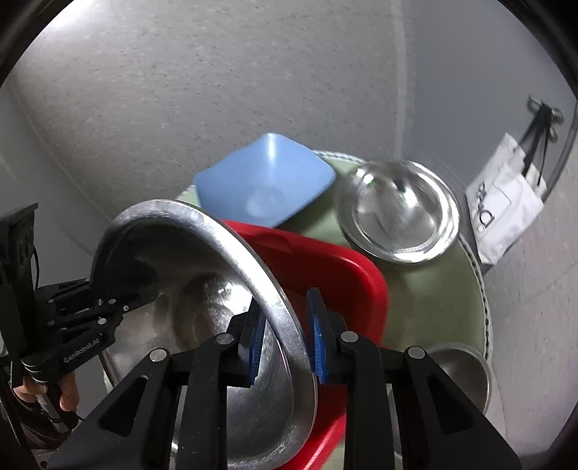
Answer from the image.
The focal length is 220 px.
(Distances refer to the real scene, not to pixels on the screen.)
Length of the straight line joining the point at (398,74) and the point at (407,121)?
=> About 292 mm
What's the camera depth reading for the point at (155,361)?
=> About 61 mm
Please report how much more distance separates the camera from the point at (407,121) than from the point at (398,74).
=> About 191 mm
How far apart are the point at (428,176) and the point at (179,127) in real space, point to point?
=> About 987 mm
